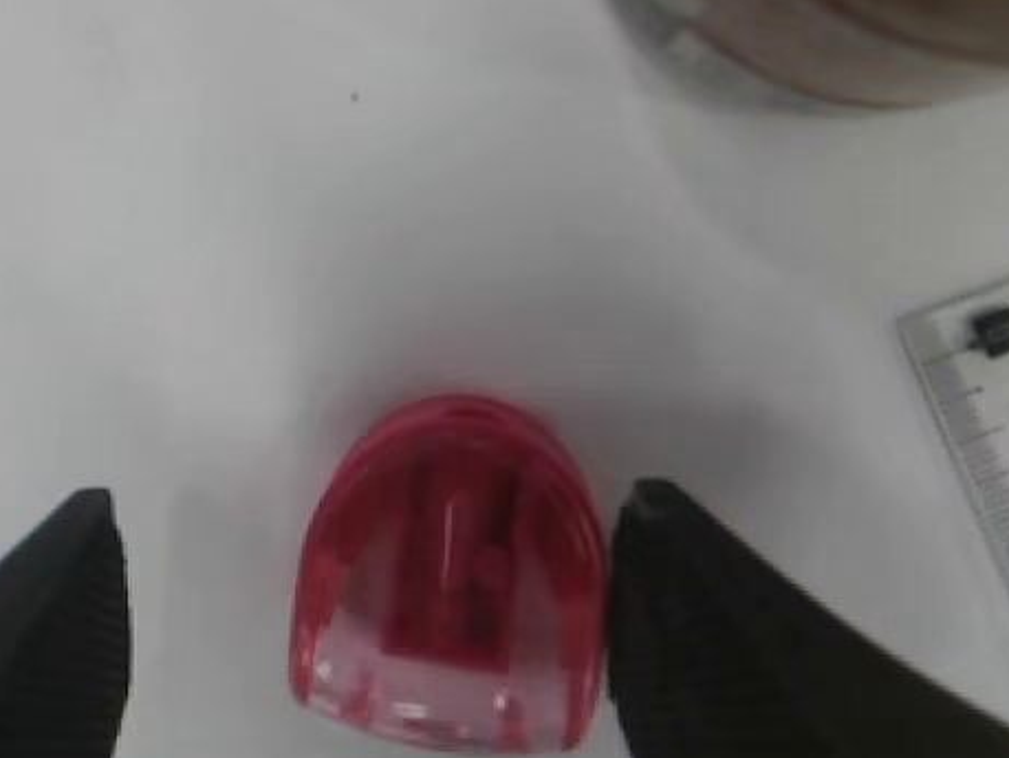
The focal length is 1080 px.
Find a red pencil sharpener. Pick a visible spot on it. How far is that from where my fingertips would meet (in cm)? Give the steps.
Where the fingertips would meet: pixel (362, 516), depth ~ 12.1 cm
Red pencil sharpener: pixel (452, 571), depth ~ 12.4 cm
Forward = object depth - fingertip depth = 12.4 - 12.1 = 0.3 cm
Right of the fingertips ~ 1.0 cm
Down from the fingertips ~ 0.7 cm
Distance = sqrt(forward**2 + right**2 + down**2) = sqrt(0.3**2 + 1.0**2 + 0.7**2) = 1.3 cm
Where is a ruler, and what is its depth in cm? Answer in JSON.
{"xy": [992, 351], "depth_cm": 13.0}
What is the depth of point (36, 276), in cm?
14.8
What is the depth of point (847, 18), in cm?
7.8
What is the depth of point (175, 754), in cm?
15.0
